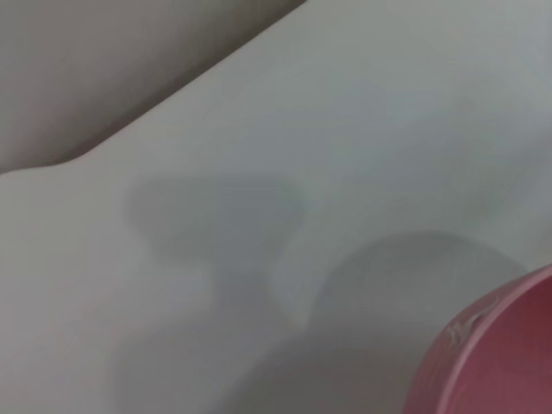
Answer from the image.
Distance, pixel column 546, row 112 to pixel column 148, row 311?
Options: 2 inches | 10 inches | 6 inches | 3 inches
10 inches
Estimate how far from the lens pixel column 477, row 254 is.
Options: 46 inches | 23 inches | 6 inches | 12 inches
12 inches
what is distance of pixel column 546, row 112 to the camera
Options: 13 inches | 6 inches | 1 inch | 3 inches
13 inches
